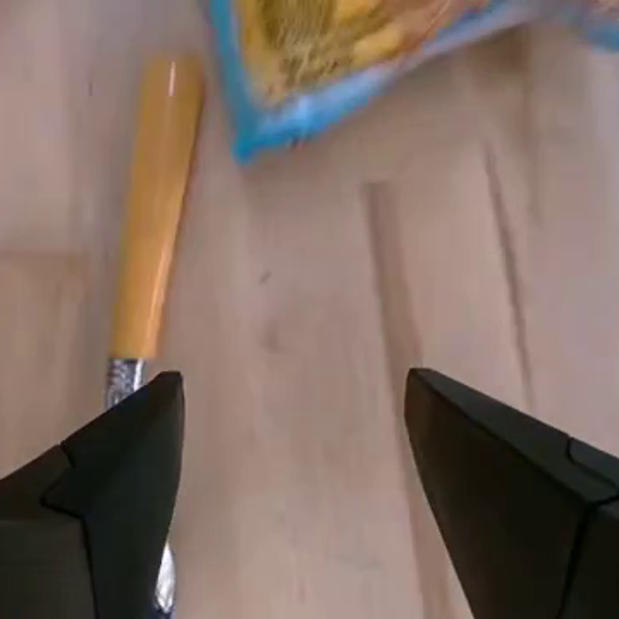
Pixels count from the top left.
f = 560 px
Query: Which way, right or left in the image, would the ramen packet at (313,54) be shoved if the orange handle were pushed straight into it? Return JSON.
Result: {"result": "right"}
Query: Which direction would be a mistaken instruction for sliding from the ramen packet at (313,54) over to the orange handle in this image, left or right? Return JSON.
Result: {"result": "right"}
